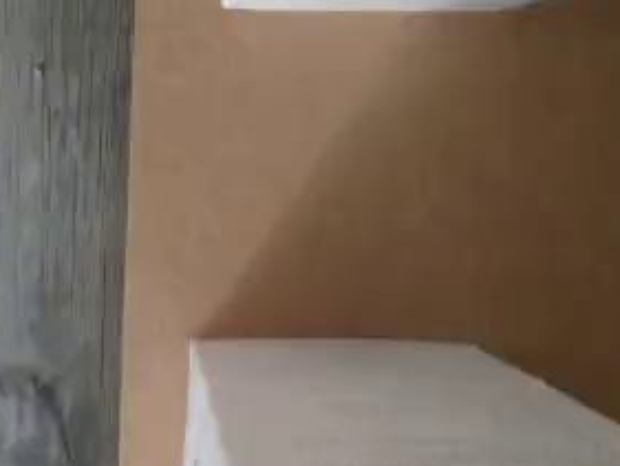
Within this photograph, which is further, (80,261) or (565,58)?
(80,261)

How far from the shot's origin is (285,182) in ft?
0.99

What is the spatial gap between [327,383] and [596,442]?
0.06m

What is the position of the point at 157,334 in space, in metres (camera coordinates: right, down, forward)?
(-0.035, 0.023, 0.300)

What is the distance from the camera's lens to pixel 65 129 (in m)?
0.36

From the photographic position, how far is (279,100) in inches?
11.79

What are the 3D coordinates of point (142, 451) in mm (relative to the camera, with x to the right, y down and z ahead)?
(-38, 50, 302)

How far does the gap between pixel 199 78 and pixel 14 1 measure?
87 mm

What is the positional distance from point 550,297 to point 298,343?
0.06 metres

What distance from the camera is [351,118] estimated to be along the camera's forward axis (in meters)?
0.30

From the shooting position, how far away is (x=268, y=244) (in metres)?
0.30

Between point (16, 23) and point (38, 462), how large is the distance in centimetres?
12.2

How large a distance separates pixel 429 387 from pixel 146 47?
105mm

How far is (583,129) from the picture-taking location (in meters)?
0.31

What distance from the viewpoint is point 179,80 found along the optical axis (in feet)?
0.97

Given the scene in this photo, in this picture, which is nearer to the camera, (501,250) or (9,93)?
(501,250)

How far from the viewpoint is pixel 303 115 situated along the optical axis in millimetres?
300

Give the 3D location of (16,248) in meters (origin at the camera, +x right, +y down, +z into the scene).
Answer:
(-0.081, 0.004, 0.363)

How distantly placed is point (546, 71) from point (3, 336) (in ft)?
0.54

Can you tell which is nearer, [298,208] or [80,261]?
[298,208]

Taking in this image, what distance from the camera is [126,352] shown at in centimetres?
30.0
